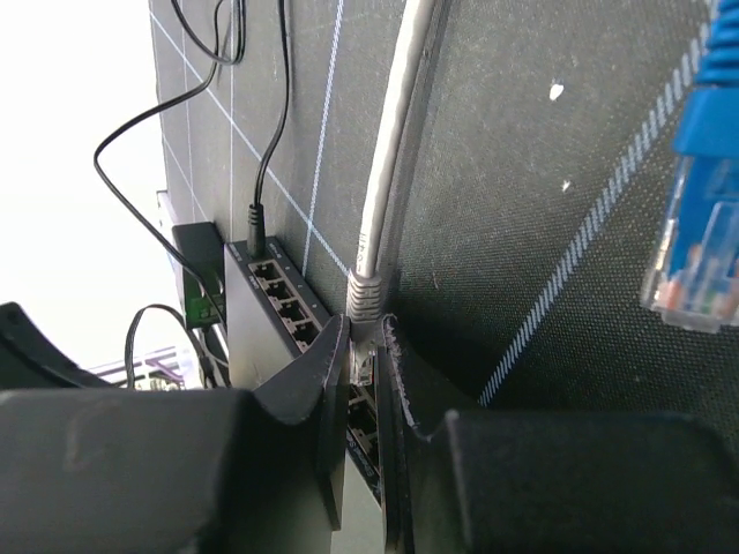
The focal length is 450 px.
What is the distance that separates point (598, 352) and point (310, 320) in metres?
0.120

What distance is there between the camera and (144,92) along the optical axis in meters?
0.463

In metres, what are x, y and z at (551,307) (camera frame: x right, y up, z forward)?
(0.037, -0.006, 0.094)

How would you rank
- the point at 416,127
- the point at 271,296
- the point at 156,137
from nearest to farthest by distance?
the point at 416,127 → the point at 271,296 → the point at 156,137

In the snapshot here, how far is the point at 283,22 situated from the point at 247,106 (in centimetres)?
6.3

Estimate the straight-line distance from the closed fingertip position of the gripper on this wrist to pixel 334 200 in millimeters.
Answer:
50

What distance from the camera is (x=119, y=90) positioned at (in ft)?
1.476

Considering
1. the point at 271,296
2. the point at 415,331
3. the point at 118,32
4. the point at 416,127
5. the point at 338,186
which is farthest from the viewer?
the point at 118,32

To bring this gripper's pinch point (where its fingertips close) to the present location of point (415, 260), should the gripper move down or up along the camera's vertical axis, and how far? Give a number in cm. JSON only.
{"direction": "up", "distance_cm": 2.3}

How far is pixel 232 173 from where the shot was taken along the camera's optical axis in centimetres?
26.8

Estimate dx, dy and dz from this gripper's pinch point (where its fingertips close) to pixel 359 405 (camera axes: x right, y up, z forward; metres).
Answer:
(-0.001, -0.026, 0.005)

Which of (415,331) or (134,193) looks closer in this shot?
(415,331)

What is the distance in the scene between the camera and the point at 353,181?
0.151 metres

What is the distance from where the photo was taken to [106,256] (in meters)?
0.568

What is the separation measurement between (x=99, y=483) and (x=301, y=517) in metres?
0.038

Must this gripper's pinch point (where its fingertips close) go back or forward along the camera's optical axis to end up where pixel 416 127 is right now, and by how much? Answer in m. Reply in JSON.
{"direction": "back", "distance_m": 0.032}

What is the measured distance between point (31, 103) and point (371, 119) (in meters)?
0.448

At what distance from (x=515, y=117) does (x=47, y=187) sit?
21.43 inches

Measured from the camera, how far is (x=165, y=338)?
2.282 ft

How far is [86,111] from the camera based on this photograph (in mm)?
449

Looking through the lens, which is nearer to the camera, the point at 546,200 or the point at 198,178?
the point at 546,200

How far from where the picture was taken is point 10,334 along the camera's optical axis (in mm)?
182

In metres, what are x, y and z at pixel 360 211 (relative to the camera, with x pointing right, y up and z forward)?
(-0.003, 0.022, 0.151)

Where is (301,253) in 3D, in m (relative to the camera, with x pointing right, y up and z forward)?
(-0.031, 0.010, 0.203)

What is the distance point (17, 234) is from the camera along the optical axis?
497mm

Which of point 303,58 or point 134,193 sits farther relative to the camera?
point 134,193
